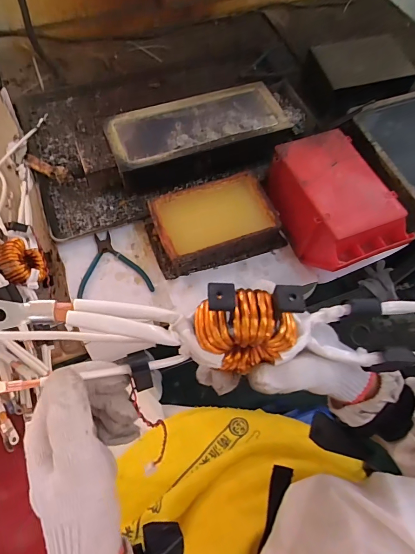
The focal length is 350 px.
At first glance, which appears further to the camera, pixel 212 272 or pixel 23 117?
pixel 23 117

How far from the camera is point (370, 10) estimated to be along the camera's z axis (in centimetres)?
104.7

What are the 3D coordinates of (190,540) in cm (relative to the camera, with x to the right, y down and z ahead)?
(-1.9, 30.1, 39.6)

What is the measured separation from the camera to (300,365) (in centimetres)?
26.2

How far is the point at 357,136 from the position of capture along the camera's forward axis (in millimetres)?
717

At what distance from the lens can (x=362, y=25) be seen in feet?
3.26

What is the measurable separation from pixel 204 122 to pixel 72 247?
0.34 m

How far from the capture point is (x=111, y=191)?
0.67 metres

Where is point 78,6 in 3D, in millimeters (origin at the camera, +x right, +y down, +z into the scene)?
(-323, -675, 864)

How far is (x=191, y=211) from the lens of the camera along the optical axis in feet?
2.00

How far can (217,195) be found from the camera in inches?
23.99

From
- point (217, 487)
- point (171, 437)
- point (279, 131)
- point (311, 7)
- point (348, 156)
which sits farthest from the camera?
point (311, 7)

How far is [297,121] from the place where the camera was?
2.224ft

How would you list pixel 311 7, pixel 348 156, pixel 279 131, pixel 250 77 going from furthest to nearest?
1. pixel 311 7
2. pixel 250 77
3. pixel 279 131
4. pixel 348 156

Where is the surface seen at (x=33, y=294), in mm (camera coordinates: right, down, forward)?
(-275, 28, 545)

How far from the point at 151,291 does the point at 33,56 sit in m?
0.71

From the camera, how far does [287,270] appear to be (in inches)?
24.59

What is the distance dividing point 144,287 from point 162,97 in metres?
0.48

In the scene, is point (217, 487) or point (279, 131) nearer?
point (217, 487)

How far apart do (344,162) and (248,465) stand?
49.6cm

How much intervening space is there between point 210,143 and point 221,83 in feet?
0.93

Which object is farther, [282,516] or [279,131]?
[279,131]

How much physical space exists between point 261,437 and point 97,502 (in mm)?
313
